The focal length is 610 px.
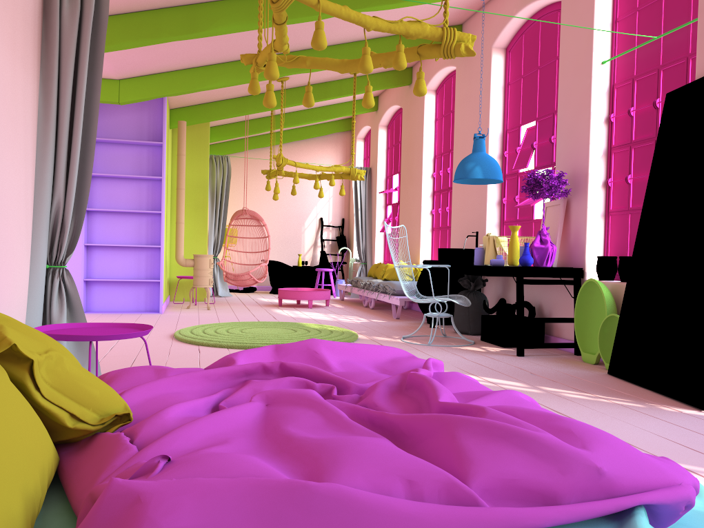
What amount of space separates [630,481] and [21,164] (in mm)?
3401

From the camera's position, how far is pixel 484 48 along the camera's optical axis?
785 cm

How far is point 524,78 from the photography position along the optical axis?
730cm

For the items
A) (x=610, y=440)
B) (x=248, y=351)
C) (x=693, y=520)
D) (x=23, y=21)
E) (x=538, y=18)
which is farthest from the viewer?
(x=538, y=18)

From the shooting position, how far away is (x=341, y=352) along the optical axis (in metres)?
2.70

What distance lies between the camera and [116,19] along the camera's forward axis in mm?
5538

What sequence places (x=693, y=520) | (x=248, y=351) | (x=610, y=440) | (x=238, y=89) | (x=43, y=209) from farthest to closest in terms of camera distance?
(x=238, y=89) > (x=43, y=209) > (x=248, y=351) > (x=693, y=520) > (x=610, y=440)

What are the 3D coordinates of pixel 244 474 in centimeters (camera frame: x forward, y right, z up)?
(128, -23, -44)

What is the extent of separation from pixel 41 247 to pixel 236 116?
6533 mm

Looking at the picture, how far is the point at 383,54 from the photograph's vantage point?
183 inches

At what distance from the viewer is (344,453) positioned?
142 centimetres

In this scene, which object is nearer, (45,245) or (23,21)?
(23,21)

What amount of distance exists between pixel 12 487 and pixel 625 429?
9.64 ft

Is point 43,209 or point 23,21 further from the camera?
point 43,209

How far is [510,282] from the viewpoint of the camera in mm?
7052

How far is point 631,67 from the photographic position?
5.49 meters

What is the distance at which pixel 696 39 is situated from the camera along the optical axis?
4783mm

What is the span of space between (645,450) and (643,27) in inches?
159

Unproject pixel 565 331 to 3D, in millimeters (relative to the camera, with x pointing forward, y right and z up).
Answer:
(5991, 2090, -660)

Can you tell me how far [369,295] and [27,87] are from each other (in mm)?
6771

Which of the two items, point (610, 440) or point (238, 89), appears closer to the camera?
point (610, 440)

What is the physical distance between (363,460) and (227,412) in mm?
523

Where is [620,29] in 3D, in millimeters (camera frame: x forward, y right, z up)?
(5653, 2468, 2160)
